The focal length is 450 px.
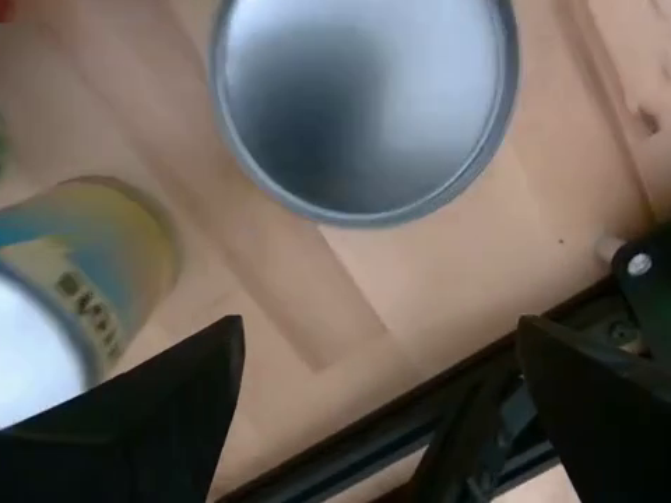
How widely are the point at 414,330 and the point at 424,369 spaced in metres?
0.02

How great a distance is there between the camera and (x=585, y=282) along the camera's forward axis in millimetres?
221

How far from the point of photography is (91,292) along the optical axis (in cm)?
13.4

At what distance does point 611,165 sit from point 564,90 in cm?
4.3

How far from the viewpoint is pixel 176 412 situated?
0.235 ft

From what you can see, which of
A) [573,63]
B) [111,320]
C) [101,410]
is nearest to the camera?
[101,410]

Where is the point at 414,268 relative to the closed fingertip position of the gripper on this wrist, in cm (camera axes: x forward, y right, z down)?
(10.6, 2.5, -1.1)

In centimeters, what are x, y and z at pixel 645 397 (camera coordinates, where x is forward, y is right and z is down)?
(6.7, 4.7, 2.2)

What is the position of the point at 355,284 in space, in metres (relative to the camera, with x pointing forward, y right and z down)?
(0.216, 0.010, 0.016)

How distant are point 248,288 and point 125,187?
69 mm

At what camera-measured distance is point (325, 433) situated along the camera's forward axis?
0.24 m

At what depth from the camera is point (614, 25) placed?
0.18m

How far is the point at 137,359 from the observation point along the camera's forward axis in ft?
0.73

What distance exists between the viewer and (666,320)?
20.4 cm

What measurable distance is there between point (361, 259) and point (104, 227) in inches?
4.24

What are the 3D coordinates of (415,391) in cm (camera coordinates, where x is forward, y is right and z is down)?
(23.3, 4.2, 7.3)

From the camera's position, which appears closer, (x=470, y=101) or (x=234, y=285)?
(x=470, y=101)

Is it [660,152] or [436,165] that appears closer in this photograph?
[436,165]

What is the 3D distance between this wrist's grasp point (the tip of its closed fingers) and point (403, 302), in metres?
0.11

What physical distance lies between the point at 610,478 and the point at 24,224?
0.16m

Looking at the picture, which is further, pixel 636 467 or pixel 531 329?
pixel 531 329

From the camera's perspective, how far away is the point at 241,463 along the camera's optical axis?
24.4 cm

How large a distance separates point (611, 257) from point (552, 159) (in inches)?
2.21

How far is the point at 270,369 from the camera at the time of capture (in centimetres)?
22.8

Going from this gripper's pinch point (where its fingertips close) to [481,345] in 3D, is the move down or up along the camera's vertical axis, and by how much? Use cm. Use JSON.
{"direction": "down", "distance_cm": 2.9}

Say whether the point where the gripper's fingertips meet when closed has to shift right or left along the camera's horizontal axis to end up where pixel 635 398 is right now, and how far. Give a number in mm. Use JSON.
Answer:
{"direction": "right", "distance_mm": 34}

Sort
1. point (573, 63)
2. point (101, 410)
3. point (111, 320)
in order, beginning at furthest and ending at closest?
point (573, 63)
point (111, 320)
point (101, 410)
